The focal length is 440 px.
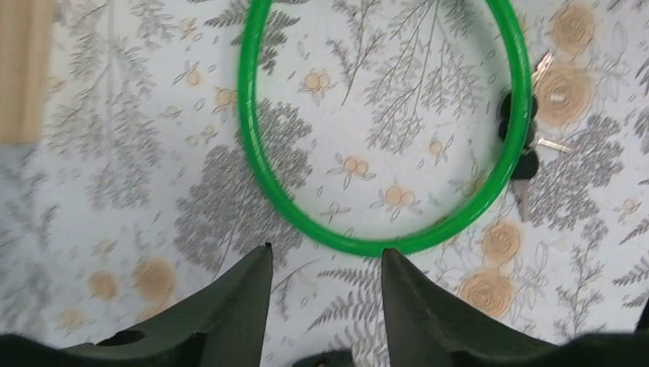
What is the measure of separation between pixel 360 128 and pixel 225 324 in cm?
22.4

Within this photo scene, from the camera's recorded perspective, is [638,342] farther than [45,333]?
No

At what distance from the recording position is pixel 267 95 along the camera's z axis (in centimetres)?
29.4

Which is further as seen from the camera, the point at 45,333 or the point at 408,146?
the point at 45,333

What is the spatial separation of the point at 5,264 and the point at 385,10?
0.325 metres

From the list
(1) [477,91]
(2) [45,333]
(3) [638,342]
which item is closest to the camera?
(3) [638,342]

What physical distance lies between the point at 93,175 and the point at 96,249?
5.4 cm

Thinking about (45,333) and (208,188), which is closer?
(208,188)

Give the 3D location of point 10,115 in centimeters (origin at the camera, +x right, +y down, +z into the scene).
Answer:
(-19.4, -4.2, 27.3)

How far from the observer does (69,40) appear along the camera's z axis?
0.968 ft

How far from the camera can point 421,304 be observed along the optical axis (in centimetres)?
9.2

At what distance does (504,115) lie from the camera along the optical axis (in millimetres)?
286

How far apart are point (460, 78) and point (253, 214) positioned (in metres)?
0.167

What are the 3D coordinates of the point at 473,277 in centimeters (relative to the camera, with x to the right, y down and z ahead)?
(10.6, 6.7, 30.5)

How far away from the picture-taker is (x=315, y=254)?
0.308 m

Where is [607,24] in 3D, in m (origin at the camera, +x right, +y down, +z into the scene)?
(0.183, -0.102, 0.278)

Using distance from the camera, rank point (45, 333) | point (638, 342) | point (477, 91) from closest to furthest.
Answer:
point (638, 342) → point (477, 91) → point (45, 333)

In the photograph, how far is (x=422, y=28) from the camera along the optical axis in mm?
283

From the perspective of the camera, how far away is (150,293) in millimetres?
317

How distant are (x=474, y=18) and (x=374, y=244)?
162 mm

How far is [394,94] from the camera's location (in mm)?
290

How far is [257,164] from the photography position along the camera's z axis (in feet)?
0.954
